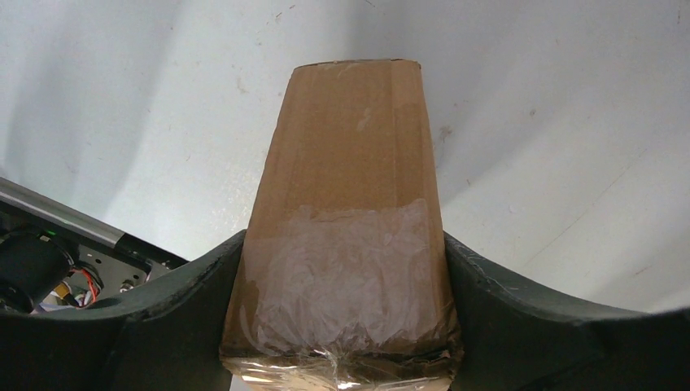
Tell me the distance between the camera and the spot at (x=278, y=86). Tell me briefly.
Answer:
277 mm, roughly.
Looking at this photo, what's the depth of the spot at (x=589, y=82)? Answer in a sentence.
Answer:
It's roughly 270 mm from the lens.
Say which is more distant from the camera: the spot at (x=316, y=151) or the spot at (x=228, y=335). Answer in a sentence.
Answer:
The farther one is the spot at (x=316, y=151).
